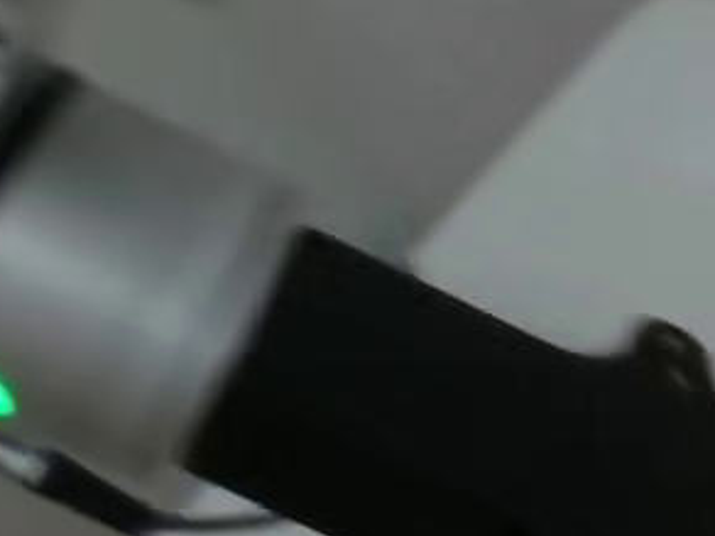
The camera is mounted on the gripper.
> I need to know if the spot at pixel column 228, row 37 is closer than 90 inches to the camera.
yes
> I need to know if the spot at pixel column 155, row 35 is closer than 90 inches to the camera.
yes
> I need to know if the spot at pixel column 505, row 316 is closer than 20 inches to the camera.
no
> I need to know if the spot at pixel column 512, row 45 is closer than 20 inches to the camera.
no
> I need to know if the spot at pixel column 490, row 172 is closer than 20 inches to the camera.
no
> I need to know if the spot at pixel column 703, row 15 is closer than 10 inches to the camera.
no
